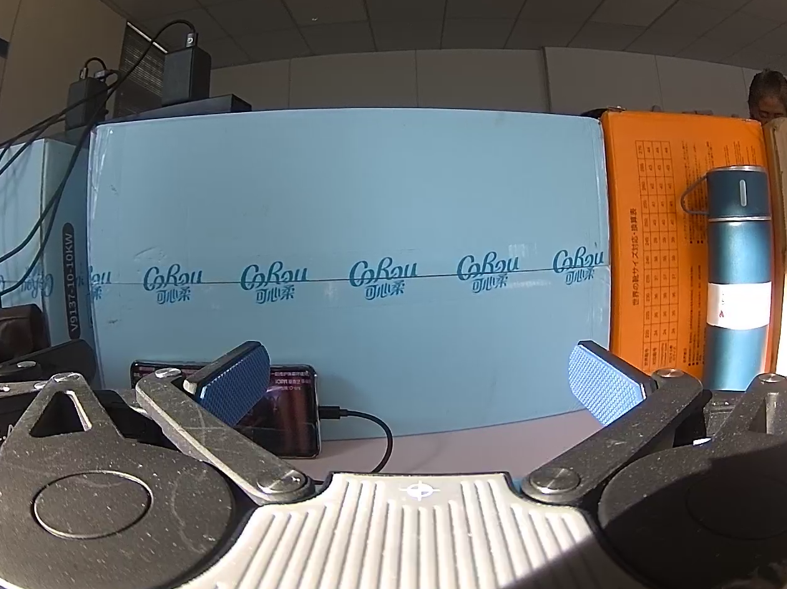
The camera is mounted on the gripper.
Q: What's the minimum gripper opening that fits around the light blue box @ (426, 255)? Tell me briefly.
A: Something like 9.5 in.
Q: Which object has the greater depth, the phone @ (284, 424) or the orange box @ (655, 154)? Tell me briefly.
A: The more distant is the orange box.
